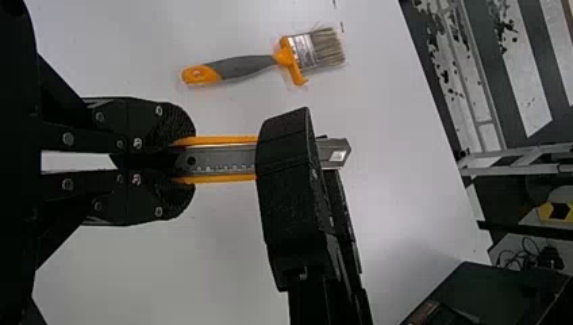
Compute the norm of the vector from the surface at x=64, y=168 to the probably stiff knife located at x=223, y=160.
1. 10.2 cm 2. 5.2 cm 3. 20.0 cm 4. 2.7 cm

3. 20.0 cm

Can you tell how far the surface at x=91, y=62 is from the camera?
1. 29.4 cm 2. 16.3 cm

1. 29.4 cm

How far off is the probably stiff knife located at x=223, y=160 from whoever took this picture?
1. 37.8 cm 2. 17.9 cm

2. 17.9 cm

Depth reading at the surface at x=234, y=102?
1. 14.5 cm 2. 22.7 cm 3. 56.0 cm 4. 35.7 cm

4. 35.7 cm

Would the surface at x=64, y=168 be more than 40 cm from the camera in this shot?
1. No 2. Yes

1. No

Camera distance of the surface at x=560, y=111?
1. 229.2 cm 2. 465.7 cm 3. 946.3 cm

1. 229.2 cm

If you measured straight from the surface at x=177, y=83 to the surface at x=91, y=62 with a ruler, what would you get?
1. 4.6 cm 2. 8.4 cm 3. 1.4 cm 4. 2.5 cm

2. 8.4 cm

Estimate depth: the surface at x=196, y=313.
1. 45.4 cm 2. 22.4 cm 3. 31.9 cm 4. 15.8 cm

3. 31.9 cm

